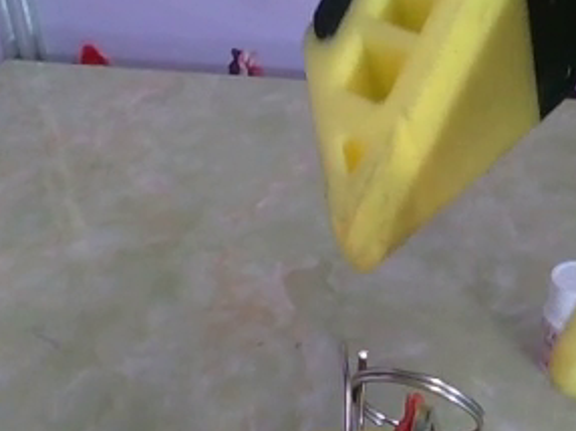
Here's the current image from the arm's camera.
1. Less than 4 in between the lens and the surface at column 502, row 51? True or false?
false
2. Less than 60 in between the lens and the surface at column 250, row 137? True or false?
true
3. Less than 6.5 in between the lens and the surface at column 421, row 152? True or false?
true
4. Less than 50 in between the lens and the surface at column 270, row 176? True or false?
true
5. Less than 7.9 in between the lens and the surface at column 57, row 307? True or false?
false
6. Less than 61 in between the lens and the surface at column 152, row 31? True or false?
true
